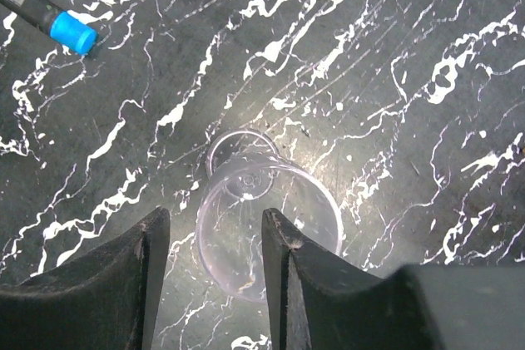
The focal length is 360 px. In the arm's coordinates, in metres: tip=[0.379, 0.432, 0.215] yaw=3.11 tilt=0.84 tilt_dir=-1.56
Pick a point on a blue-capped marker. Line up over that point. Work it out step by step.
Blue-capped marker: pixel (32, 7)
Where the gripper would land: (232, 185)
Offset right in the picture ≈ -0.176 m
Offset up in the picture ≈ 0.163 m
Picture right, in the arm's axes = (cos(yaw), sin(yaw)) = (cos(3.11), sin(3.11)) = (-1.000, 0.032)
Picture up, in the arm's axes = (-sin(yaw), cos(yaw)) = (-0.032, -1.000)
Move = offset right * picture right + offset up * picture up = -0.176 * (-1.000, 0.032) + 0.163 * (-0.032, -1.000) = (0.171, -0.169) m
Target = tip + move = (0.379, 0.432) + (0.171, -0.169) = (0.550, 0.263) m
Distance to move = sqrt(0.171^2 + (-0.169)^2) = 0.240 m
Already lined up (within 0.02 m)? 0.240 >= 0.02, so no
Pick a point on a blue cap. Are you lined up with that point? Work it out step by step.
Blue cap: pixel (71, 33)
Where the gripper would land: (232, 185)
Offset right in the picture ≈ -0.141 m
Offset up in the picture ≈ 0.138 m
Picture right, in the arm's axes = (cos(yaw), sin(yaw)) = (cos(3.11), sin(3.11)) = (-1.000, 0.032)
Picture up, in the arm's axes = (-sin(yaw), cos(yaw)) = (-0.032, -1.000)
Move = offset right * picture right + offset up * picture up = -0.141 * (-1.000, 0.032) + 0.138 * (-0.032, -1.000) = (0.137, -0.143) m
Target = tip + move = (0.379, 0.432) + (0.137, -0.143) = (0.516, 0.289) m
Distance to move = sqrt(0.137^2 + (-0.143)^2) = 0.198 m
Lined up (within 0.02 m)? 0.198 >= 0.02, so no
